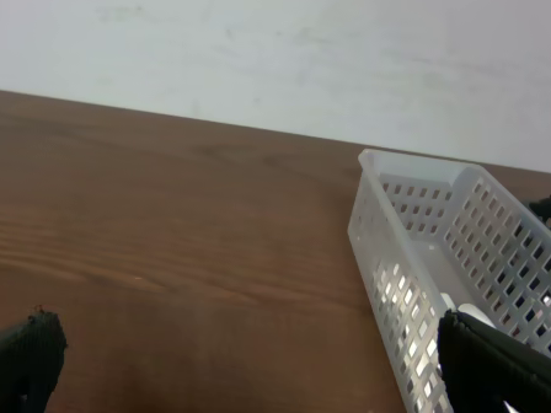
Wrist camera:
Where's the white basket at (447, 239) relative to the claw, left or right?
Right.
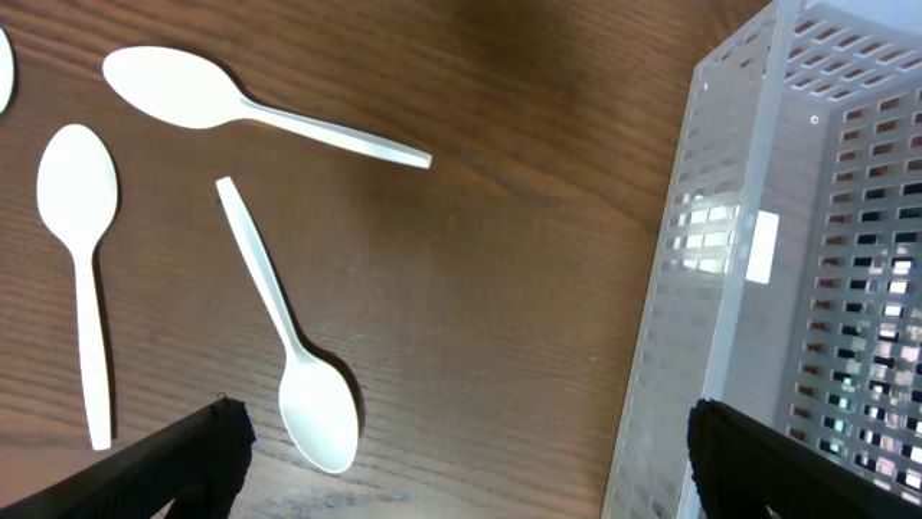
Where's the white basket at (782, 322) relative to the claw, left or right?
Right.
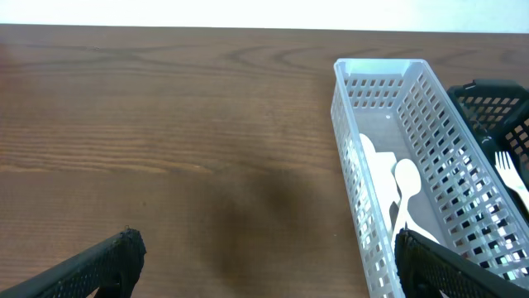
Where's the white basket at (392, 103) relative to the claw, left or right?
Right.
